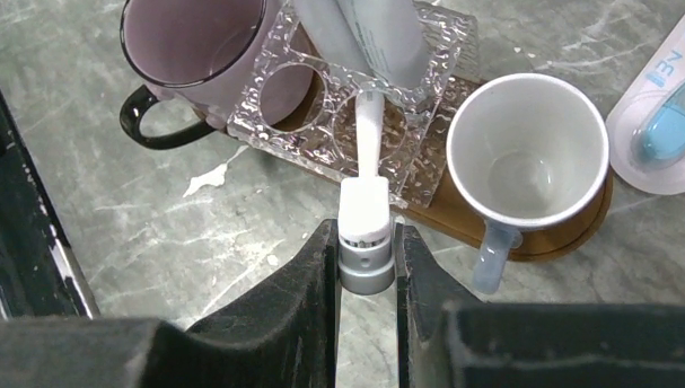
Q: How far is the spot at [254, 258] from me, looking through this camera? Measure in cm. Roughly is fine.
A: The camera is 36 cm from the spot at [254, 258].
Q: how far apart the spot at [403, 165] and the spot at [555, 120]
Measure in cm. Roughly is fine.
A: That's roughly 8 cm.
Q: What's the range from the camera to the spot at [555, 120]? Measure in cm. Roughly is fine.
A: Around 23 cm.
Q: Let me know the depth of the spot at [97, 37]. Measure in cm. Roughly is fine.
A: 44 cm from the camera.
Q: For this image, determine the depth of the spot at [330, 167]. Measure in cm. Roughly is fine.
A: That's 24 cm.
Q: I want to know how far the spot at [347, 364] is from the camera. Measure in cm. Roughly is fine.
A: Around 32 cm.
